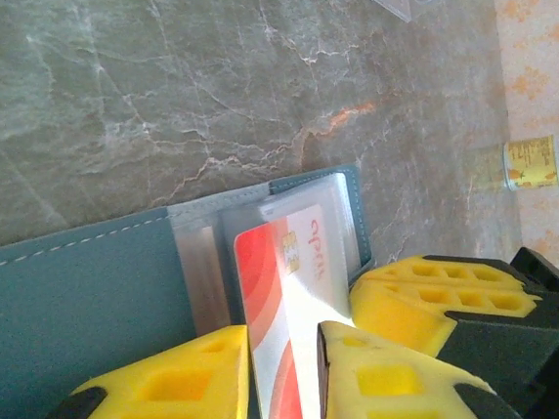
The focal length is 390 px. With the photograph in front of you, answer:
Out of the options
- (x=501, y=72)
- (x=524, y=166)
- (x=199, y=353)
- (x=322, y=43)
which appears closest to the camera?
(x=199, y=353)

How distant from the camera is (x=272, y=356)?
10.0 cm

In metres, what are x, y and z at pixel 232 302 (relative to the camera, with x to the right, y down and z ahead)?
(-0.014, 0.028, 0.117)

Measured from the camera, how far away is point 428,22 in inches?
12.28

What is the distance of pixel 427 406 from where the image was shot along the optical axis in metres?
0.06

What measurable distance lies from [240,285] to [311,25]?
128 mm

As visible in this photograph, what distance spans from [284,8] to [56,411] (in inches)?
5.99

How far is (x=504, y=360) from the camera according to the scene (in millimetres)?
125

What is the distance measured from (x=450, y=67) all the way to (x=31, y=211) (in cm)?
37.1

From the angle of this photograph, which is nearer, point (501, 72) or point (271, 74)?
point (271, 74)

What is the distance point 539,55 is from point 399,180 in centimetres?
60.5

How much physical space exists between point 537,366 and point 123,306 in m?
0.13

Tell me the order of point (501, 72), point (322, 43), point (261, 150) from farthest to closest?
point (501, 72)
point (322, 43)
point (261, 150)

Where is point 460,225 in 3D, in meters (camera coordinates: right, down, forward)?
(0.157, 0.014, 0.330)

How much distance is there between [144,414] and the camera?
0.198 ft

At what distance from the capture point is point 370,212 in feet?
0.65

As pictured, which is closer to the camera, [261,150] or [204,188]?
[204,188]

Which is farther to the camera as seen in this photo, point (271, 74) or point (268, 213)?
point (271, 74)

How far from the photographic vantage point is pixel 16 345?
2.91 inches

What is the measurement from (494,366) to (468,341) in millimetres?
13

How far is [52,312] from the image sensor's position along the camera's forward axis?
0.08m

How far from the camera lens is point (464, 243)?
0.34 metres

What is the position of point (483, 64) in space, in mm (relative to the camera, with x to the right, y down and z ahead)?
(268, -190, 493)
